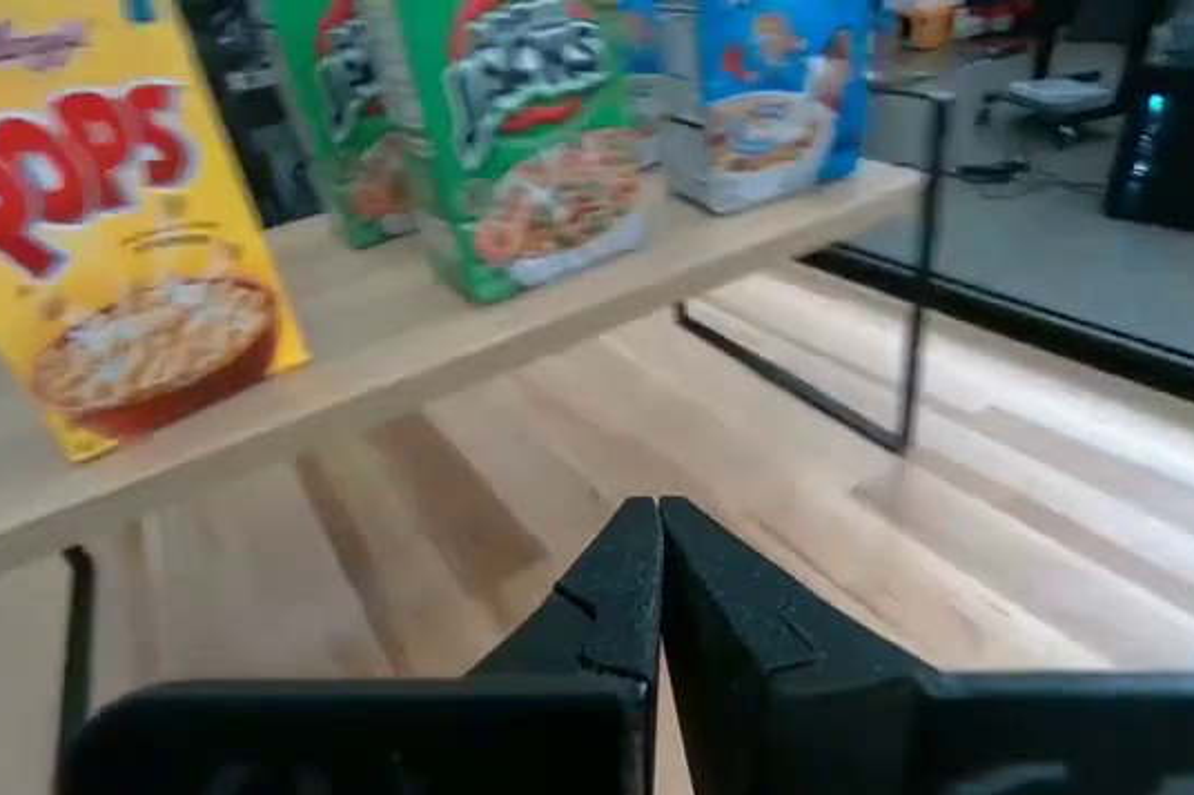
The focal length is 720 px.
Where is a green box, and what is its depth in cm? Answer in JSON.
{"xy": [500, 70], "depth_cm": 23.1}
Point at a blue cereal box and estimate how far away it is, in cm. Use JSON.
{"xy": [762, 130], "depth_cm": 29.4}
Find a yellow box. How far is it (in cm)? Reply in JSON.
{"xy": [54, 159], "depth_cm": 18.6}
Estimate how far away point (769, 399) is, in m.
0.44
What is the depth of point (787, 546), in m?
0.34
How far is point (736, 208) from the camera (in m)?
0.31
